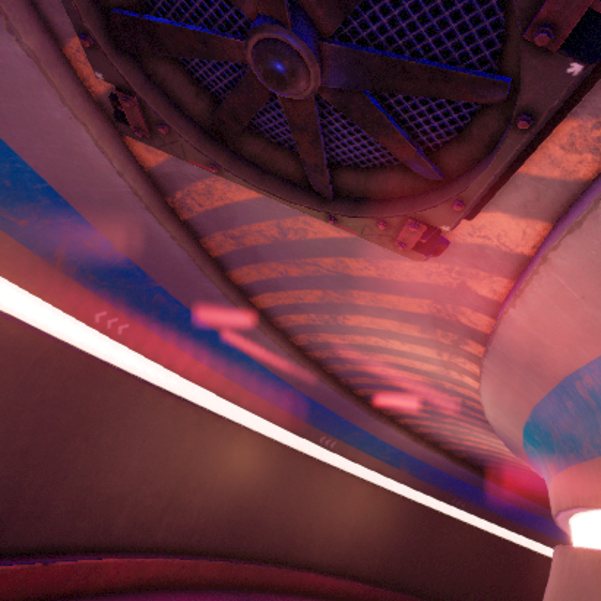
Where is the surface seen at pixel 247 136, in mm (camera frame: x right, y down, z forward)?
(-805, -2515, 7891)

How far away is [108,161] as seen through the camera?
31.8ft

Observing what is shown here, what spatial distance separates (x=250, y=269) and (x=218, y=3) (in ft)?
29.1

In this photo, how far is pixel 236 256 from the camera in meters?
13.8

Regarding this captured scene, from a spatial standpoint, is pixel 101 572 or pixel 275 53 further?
pixel 101 572

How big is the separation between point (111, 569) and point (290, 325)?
36.8ft

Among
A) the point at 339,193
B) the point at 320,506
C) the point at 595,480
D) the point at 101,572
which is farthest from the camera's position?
the point at 320,506

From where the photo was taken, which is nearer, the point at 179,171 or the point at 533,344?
the point at 533,344

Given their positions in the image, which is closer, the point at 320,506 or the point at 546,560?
the point at 320,506

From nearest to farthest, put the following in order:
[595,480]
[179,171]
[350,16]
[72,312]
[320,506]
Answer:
1. [350,16]
2. [595,480]
3. [179,171]
4. [72,312]
5. [320,506]

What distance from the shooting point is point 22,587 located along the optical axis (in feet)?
43.9

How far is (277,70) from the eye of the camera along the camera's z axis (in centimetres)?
541

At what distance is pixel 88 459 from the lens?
1548cm

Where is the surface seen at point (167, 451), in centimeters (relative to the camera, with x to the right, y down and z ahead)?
(-541, 623, 1872)

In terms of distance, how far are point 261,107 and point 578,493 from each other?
31.7 ft

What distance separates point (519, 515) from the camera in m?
34.9

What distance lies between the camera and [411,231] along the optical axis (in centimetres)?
713

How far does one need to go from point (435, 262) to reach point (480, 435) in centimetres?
1729

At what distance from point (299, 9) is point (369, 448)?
89.0ft

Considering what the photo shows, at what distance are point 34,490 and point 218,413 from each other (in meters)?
8.82

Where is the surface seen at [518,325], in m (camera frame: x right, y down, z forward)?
(4.03, 0.49, 8.45)

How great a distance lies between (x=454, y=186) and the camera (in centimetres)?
625

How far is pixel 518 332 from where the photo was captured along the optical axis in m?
8.63
